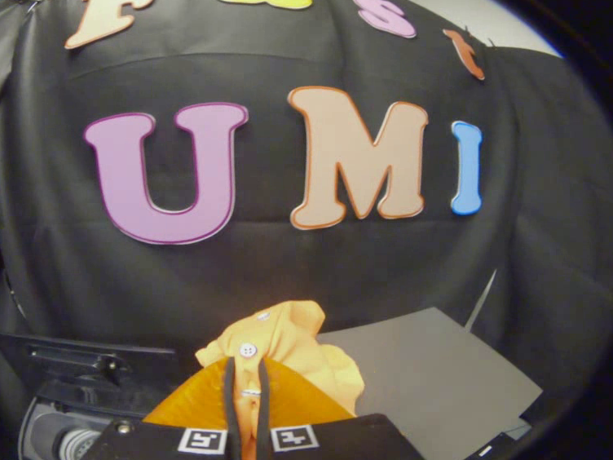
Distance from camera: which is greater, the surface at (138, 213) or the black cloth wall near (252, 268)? black cloth wall near (252, 268)
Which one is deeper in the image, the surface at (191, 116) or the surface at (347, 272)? surface at (347, 272)
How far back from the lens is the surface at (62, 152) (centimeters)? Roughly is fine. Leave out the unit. 34
